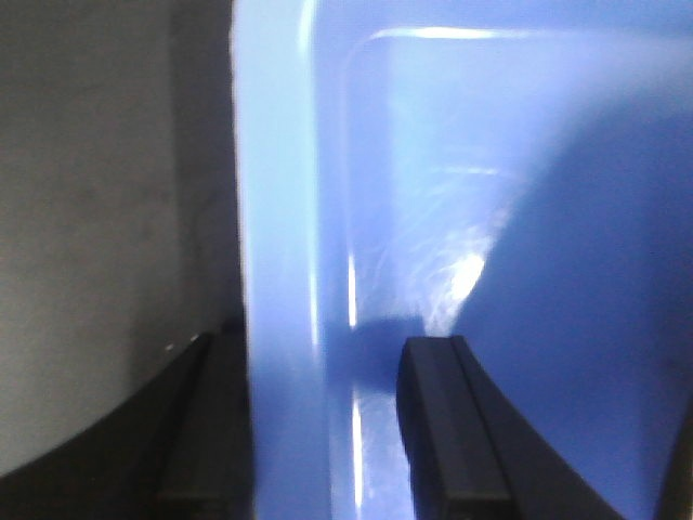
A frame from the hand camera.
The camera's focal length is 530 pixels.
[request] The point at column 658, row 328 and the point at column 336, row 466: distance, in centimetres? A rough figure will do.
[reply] 9
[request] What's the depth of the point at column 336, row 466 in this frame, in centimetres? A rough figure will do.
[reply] 13
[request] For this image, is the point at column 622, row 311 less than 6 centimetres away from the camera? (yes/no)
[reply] no
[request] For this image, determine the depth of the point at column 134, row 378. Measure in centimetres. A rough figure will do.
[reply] 13
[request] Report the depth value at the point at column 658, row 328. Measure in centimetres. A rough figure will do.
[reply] 14
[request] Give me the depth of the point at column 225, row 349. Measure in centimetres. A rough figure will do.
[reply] 10
